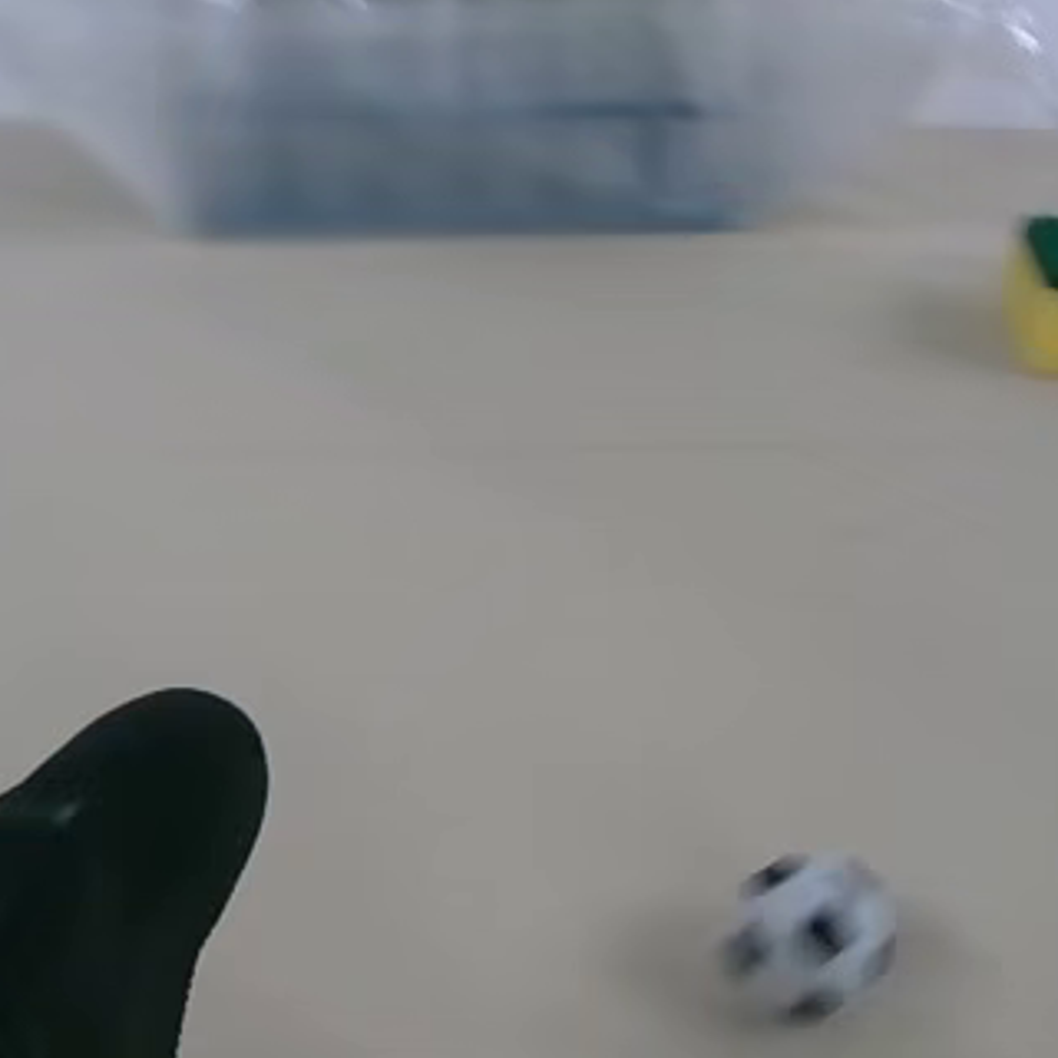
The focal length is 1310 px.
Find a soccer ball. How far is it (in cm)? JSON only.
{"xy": [811, 943], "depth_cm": 16.9}
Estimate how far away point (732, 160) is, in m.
0.49
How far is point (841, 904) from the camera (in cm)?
16.9
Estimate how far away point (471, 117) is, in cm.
47.9
